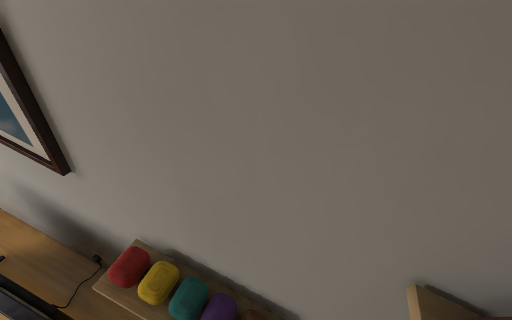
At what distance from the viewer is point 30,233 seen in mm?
1225

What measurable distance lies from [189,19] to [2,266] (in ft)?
5.33

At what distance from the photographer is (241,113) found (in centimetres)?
29.2

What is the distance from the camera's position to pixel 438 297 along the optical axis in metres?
0.34

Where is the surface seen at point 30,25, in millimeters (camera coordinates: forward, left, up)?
(338, 349, 208)

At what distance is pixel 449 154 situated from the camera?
0.747ft

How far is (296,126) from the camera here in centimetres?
27.3

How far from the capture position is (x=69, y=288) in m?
1.10

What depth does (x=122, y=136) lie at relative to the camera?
42.2cm

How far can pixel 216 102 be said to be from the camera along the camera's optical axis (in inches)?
11.65

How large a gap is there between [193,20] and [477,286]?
525mm

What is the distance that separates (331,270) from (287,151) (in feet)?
0.93

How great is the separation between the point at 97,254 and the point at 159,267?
0.75 m

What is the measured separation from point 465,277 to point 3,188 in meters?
1.63

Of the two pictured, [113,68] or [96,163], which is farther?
[96,163]

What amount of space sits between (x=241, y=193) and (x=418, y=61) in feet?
0.98

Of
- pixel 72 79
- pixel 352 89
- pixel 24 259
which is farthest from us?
pixel 24 259

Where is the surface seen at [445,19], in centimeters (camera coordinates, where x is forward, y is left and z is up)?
(17.1, -14.8, 11.0)

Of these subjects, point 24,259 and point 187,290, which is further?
point 24,259

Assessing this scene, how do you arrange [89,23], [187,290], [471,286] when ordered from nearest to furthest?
[89,23] → [471,286] → [187,290]

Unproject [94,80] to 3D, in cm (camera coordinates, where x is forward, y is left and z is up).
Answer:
(35.8, 26.5, 13.0)

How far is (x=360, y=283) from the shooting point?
421 mm

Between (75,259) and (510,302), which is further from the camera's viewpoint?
(75,259)
